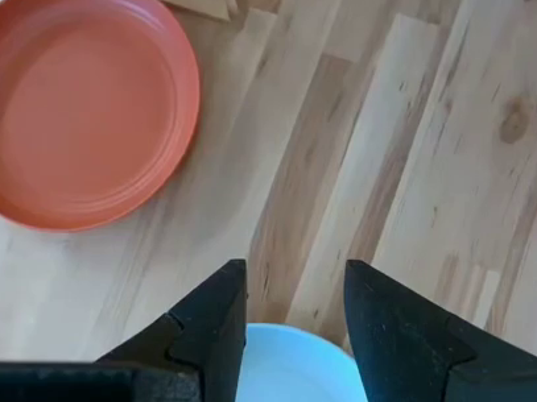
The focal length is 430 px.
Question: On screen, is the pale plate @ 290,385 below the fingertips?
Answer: Yes.

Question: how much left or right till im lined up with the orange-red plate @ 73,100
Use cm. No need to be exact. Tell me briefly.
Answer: Probably 16 cm to the left.

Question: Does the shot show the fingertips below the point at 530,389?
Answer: No.

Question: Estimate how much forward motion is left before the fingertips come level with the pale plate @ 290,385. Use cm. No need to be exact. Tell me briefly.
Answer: Approximately 14 cm.

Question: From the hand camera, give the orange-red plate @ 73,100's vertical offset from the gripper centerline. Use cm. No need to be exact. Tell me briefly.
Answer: Roughly 2 cm up.

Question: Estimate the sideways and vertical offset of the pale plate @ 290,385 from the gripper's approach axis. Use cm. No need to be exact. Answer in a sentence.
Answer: Move the gripper 1 cm to the right and 17 cm down.

